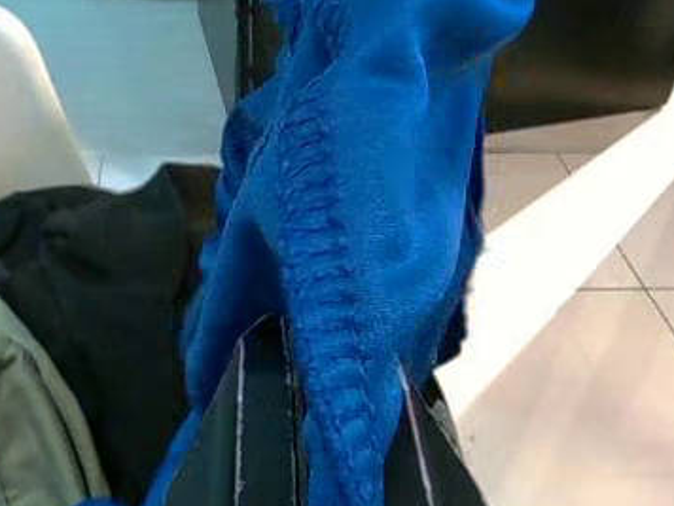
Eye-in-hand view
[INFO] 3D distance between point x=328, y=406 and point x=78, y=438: 12 inches.
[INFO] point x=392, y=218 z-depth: 3 inches.
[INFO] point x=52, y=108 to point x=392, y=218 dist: 26 inches.
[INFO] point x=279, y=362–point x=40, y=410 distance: 11 inches.
